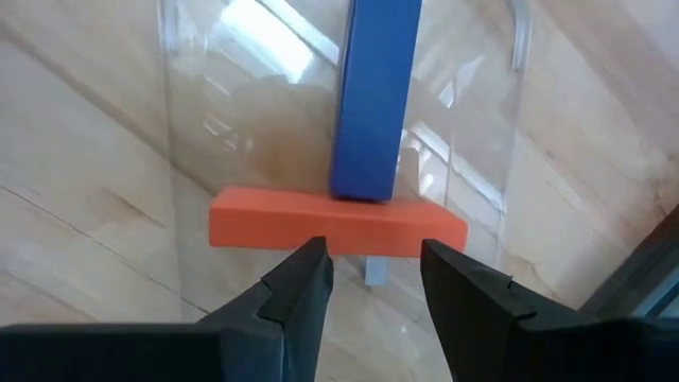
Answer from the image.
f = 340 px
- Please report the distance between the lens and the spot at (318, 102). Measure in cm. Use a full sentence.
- Relative to the camera, the spot at (318, 102) sits at a depth of 14.1 cm.
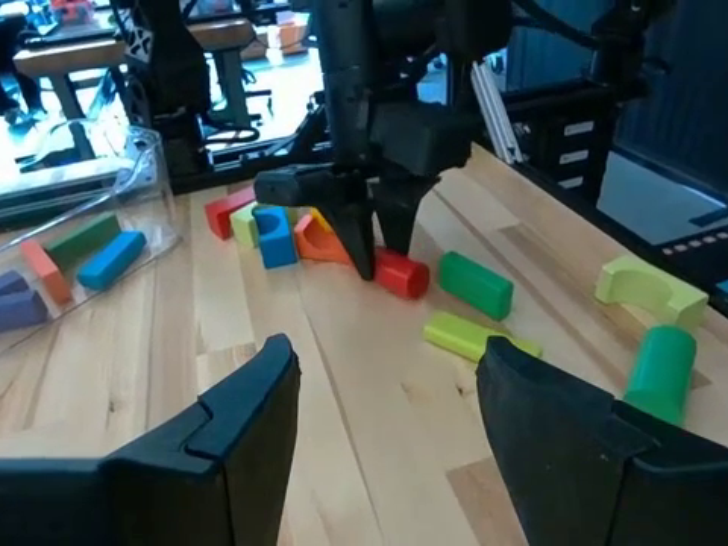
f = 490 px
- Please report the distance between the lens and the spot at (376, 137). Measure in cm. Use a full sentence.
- Relative to the camera, the spot at (376, 137) sits at a depth of 34.0 cm.
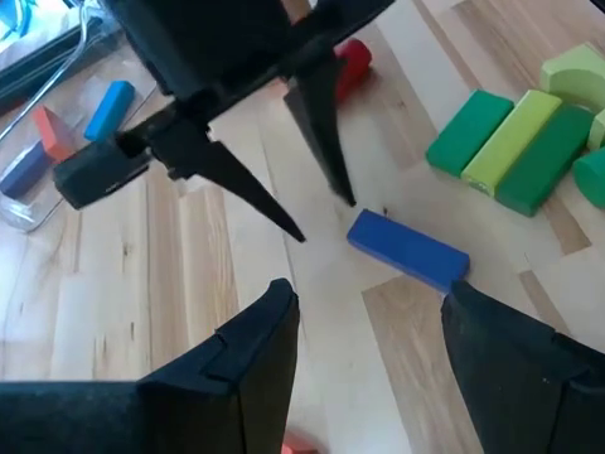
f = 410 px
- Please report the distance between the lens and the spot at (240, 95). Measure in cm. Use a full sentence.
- Relative to the camera, the spot at (240, 95) sits at a depth of 20.4 cm.
